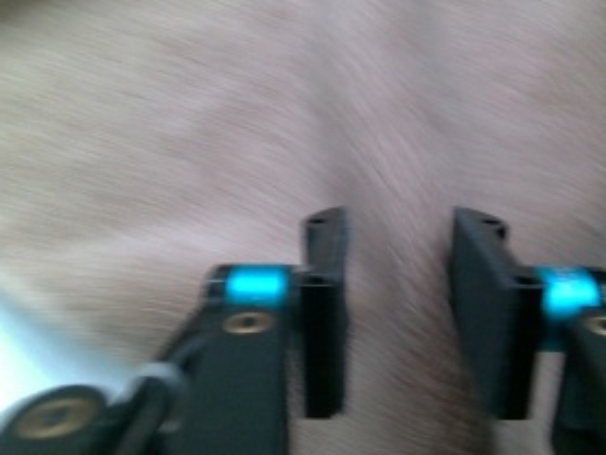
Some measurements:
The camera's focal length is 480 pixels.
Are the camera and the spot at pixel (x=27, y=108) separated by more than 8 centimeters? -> Yes.
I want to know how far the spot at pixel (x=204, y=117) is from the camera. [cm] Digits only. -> 17.4
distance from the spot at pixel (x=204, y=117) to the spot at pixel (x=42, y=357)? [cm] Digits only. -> 9.1
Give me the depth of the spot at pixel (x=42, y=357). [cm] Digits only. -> 13.3
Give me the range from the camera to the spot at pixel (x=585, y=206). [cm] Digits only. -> 15.1
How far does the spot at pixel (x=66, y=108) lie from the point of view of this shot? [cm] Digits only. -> 17.8
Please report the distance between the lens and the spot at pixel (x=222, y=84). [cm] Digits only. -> 17.8
